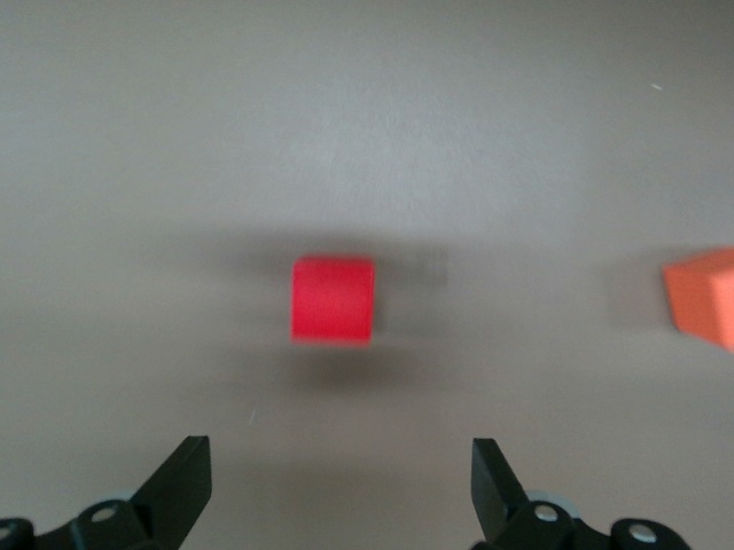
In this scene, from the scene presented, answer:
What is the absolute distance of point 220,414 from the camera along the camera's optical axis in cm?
33.5

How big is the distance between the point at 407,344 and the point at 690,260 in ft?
0.698

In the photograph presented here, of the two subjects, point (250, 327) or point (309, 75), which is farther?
point (250, 327)

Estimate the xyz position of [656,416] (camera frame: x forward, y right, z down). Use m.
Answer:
(0.338, 0.220, 0.105)

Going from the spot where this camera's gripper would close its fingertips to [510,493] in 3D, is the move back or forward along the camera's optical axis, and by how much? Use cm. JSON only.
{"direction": "back", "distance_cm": 5.0}

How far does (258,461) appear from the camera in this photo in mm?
342

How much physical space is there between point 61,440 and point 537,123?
0.421m

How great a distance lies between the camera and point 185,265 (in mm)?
315

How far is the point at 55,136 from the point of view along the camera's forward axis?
11.79 inches

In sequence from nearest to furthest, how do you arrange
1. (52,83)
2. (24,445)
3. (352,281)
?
(352,281), (52,83), (24,445)

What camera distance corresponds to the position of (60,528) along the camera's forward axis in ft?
0.352

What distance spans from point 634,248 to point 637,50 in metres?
0.132

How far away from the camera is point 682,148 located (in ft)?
0.998

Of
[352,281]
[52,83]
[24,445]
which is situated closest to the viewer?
[352,281]

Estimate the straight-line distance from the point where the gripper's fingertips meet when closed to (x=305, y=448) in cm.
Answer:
19.3

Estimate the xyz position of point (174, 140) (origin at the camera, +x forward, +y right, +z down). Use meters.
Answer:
(0.301, -0.133, -0.095)

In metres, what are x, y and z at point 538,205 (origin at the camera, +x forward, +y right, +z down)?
(0.310, 0.117, -0.052)

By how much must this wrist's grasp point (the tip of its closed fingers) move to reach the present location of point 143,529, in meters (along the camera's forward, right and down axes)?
(-0.056, -0.045, -0.001)

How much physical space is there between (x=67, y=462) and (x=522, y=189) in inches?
15.69

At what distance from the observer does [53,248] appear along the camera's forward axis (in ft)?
1.025

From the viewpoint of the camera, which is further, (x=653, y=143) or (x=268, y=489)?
(x=268, y=489)

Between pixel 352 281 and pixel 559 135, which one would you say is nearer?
pixel 352 281

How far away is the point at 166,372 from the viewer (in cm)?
32.9

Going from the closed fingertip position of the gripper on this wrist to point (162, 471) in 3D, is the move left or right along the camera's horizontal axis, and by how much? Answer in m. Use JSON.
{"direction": "left", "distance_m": 0.049}

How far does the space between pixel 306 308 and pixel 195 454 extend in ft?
0.463

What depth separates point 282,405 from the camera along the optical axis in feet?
1.097

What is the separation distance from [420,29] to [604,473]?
0.356 metres
